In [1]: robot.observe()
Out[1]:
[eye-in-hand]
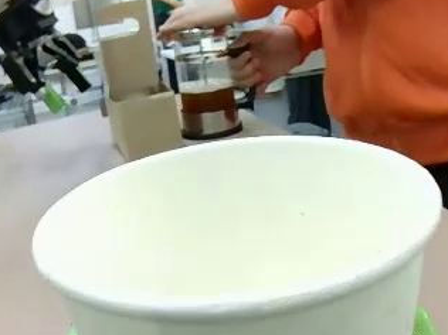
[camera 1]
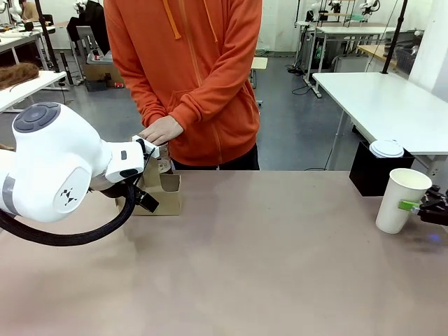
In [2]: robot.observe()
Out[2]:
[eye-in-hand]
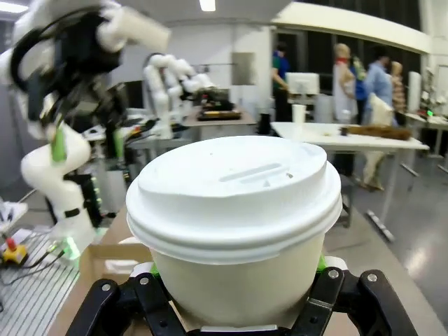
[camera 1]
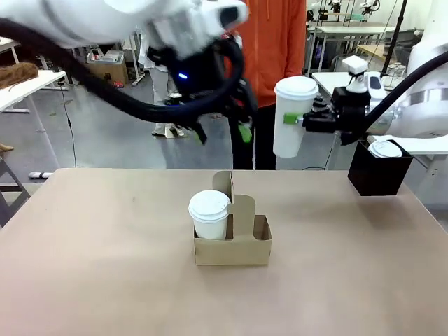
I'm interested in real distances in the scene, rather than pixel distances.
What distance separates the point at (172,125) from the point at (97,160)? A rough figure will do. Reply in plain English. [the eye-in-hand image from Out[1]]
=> The distance separating the point at (172,125) and the point at (97,160) is roughly 13 cm.
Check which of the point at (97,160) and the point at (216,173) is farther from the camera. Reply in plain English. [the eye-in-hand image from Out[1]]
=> Comparing the point at (97,160) with the point at (216,173), the object at greater depth is the point at (97,160).
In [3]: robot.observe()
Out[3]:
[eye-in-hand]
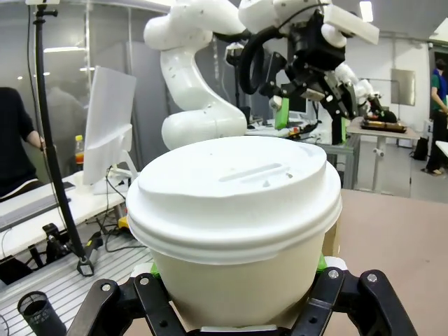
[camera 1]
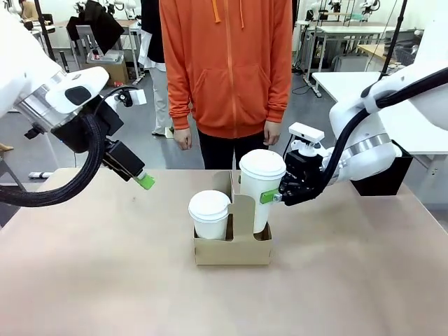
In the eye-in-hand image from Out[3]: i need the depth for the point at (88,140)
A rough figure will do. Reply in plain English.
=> The point at (88,140) is at a depth of 68 cm.
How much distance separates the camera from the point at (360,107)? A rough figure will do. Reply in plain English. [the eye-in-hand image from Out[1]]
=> The point at (360,107) is at a depth of 63 cm.
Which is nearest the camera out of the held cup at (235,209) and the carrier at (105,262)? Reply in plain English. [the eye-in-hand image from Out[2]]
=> Of the held cup at (235,209) and the carrier at (105,262), the lower depth value goes to the held cup.
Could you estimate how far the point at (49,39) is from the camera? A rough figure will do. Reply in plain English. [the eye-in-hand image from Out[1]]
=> The depth of the point at (49,39) is 73 cm.
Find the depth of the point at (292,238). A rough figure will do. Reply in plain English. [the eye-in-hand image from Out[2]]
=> Along the camera's viewing axis, the point at (292,238) is 7 cm out.
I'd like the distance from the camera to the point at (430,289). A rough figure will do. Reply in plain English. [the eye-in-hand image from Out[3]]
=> The depth at the point at (430,289) is 29 cm.
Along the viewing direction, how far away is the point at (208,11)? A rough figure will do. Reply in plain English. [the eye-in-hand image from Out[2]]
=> The distance from the camera to the point at (208,11) is 440 cm.
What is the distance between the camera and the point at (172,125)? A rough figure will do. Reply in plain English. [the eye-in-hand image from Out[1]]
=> Along the camera's viewing axis, the point at (172,125) is 72 cm out.
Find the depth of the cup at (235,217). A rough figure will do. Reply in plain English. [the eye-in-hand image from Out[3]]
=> The cup at (235,217) has a depth from the camera of 7 cm.
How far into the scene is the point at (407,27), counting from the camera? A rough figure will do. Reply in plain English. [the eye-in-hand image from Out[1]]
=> The point at (407,27) lies at roughly 55 cm from the camera.
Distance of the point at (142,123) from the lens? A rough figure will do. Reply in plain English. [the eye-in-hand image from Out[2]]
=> The z-distance from the camera to the point at (142,123) is 258 cm.
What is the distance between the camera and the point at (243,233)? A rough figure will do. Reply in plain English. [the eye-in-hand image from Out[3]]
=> The z-distance from the camera to the point at (243,233) is 7 cm.
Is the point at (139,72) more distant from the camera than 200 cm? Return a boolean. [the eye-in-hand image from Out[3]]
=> true
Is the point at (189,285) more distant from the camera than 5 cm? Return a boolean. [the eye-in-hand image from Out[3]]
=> true
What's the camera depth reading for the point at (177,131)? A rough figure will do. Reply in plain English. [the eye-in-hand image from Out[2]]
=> The camera is separated from the point at (177,131) by 237 cm.
